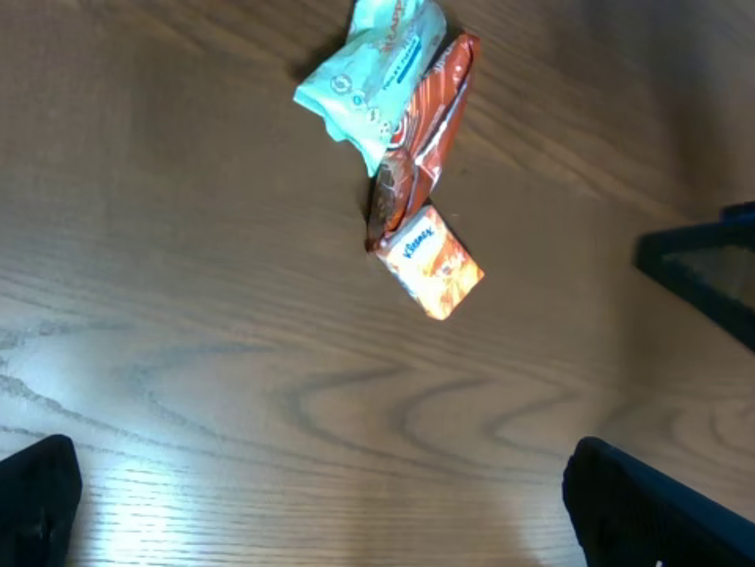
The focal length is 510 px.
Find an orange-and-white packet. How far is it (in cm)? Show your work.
Pixel: (433, 266)
Edge pixels: (406, 287), (458, 242)
Apparent span = √((458 − 406)² + (287 − 242)²) = 69 px
True span ≈ 5.2 cm
Depth = focal length × true span / apparent span = 510 × 5.2 / 69 = 38.4 cm
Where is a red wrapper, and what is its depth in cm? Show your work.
Pixel: (408, 174)
Edge pixels: (375, 250), (469, 35)
Apparent span = √((469 − 375)² + (250 − 35)²) = 235 px
True span ≈ 16.2 cm
Depth = focal length × true span / apparent span = 510 × 16.2 / 235 = 35.2 cm
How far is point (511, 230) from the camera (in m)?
0.44
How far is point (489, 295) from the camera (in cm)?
43.7
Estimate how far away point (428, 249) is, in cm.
37.1
